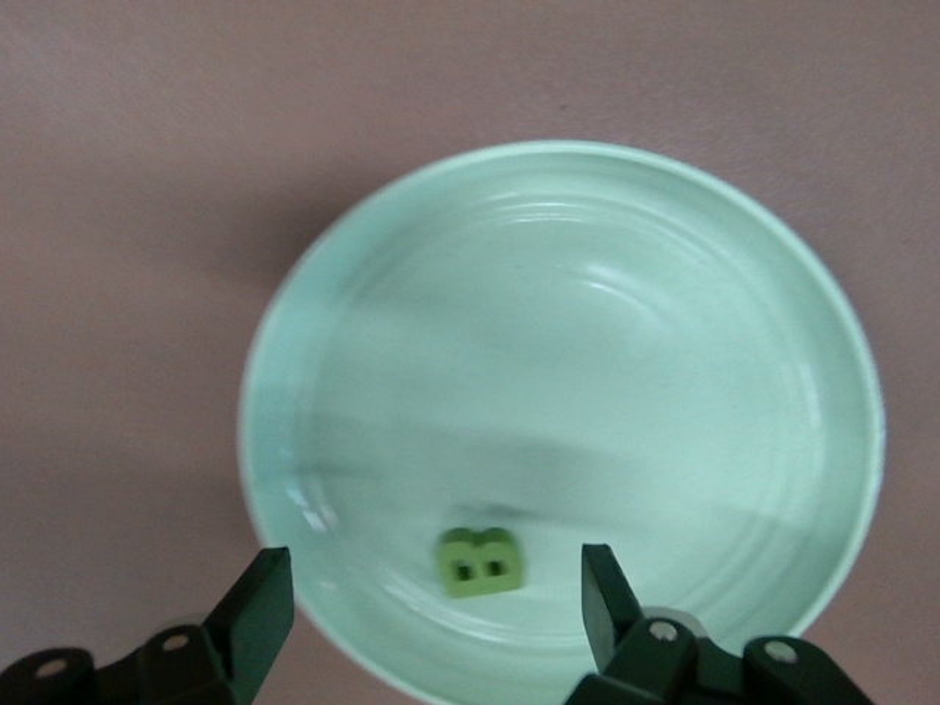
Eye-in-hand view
tool tip to the mint green plate at (588, 338) along axis ... 3.2 cm
the green letter at (481, 561) side relative to gripper (left/right) ... right
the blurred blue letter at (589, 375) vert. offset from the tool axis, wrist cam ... can't see any blurred blue letter
